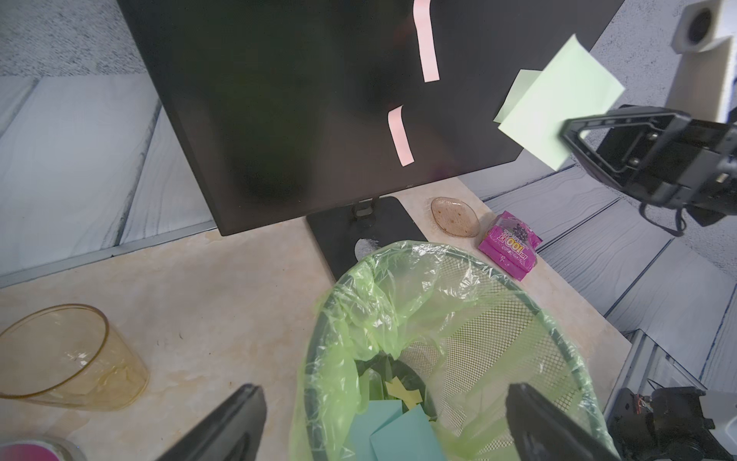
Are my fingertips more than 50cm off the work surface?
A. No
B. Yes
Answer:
A. No
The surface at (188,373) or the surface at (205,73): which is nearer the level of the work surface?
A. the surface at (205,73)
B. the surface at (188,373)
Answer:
B. the surface at (188,373)
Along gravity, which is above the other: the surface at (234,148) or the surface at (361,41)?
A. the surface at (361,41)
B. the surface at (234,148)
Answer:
A. the surface at (361,41)
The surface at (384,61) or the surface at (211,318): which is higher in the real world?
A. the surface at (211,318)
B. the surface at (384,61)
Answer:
B. the surface at (384,61)
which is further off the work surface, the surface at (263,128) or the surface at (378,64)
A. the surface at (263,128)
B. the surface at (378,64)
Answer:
B. the surface at (378,64)
